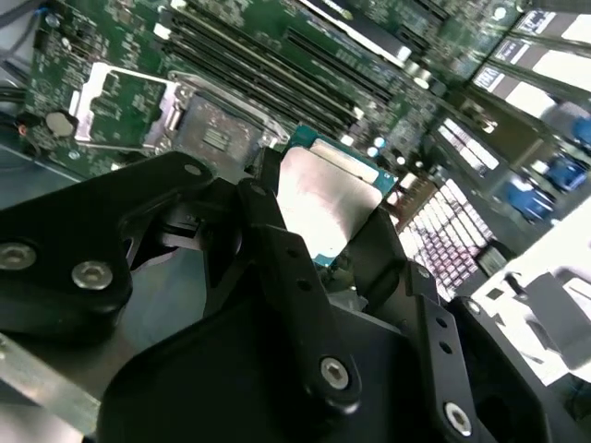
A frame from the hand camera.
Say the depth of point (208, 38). Around 25.4 centimetres.
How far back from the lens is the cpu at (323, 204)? Around 15.1 centimetres.
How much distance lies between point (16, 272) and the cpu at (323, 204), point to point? Around 10.9 centimetres.
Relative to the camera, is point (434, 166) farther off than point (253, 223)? Yep.
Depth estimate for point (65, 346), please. Around 6.1 centimetres.
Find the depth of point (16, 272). Around 5.9 centimetres.
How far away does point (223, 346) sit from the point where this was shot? Around 6.8 centimetres.
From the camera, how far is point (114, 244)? Around 7.4 centimetres.
